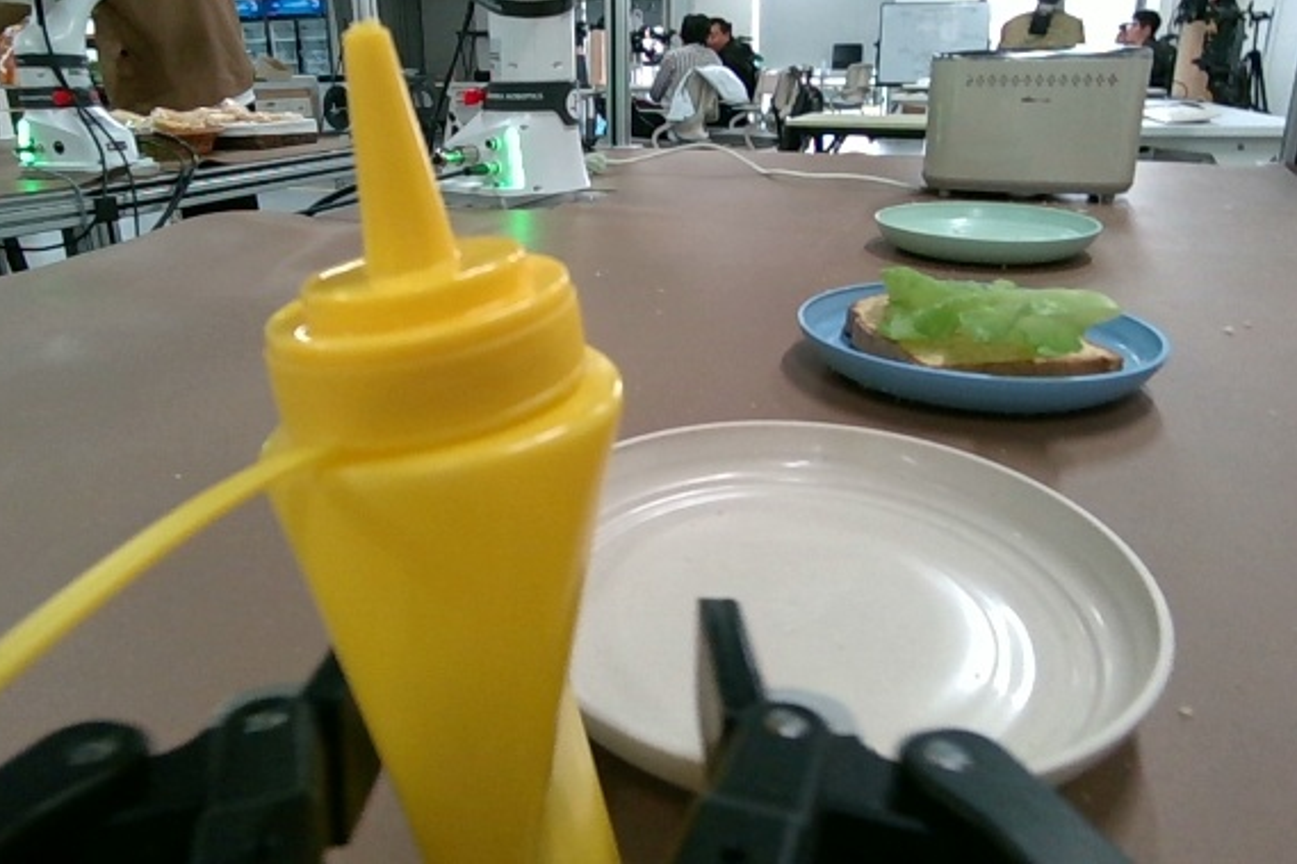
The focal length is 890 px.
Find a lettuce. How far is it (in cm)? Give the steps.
Pixel: (976, 322)
Endpoints: (885, 309), (1082, 334)
Span in pixels = √((1082 - 885)² + (334 - 309)²) = 199 px
Physical span ≈ 10.3 cm
Distance from the camera = focal length · physical span / span in pixels = 890 · 10.3 / 199 = 46.1 cm
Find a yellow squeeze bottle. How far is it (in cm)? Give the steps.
Pixel: (434, 363)
Endpoints: (270, 443), (609, 443)
Span in pixels = 609 - 270 = 339 px
Physical span ≈ 3.6 cm
Distance from the camera = focal length · physical span / span in pixels = 890 · 3.6 / 339 = 9.5 cm
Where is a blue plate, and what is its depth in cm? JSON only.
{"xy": [1143, 345], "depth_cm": 48.0}
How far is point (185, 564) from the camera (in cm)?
31.4
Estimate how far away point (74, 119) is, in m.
1.539
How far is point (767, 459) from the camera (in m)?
0.356
